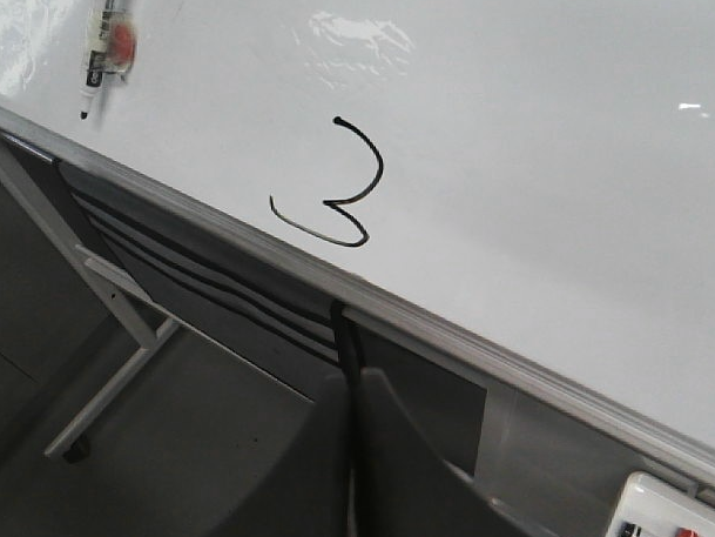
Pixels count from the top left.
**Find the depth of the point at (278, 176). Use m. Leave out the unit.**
0.381

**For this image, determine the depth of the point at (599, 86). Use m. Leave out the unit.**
0.269

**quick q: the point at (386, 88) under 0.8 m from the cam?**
yes

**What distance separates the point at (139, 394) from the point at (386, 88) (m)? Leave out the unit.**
1.129

